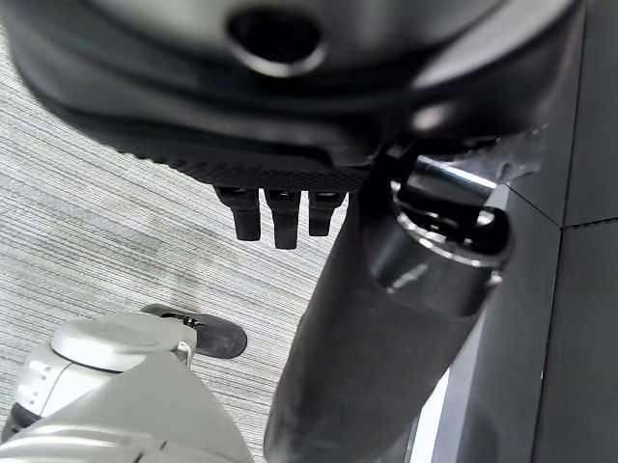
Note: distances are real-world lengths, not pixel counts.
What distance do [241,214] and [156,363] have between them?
0.384 feet

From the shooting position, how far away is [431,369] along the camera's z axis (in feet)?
0.23

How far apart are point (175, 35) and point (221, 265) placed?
56.1 centimetres

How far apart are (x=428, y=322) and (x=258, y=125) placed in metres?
0.05

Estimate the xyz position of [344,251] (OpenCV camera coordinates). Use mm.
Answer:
(5, 2, 70)

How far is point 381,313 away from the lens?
6.4 cm

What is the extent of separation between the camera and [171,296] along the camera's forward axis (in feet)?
1.74

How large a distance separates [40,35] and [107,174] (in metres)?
0.57

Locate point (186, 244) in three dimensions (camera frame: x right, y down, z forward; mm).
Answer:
(-254, 4, 546)

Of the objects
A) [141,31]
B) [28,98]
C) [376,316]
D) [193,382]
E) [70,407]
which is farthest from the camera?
[28,98]

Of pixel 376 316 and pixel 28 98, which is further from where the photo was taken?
pixel 28 98

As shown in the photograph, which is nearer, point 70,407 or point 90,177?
point 70,407

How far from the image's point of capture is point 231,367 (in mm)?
564

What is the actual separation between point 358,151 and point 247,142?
0.02 metres

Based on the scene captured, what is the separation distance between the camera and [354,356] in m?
0.07

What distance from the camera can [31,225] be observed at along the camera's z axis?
0.46 meters

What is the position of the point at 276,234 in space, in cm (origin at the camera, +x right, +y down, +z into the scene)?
(-3.4, -0.6, 21.4)

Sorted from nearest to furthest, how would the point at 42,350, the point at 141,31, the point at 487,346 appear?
the point at 141,31, the point at 42,350, the point at 487,346

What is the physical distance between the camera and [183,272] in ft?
1.77

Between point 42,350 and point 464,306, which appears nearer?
point 464,306

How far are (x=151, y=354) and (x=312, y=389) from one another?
0.23m

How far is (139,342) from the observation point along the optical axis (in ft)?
0.86

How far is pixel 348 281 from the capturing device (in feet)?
0.22
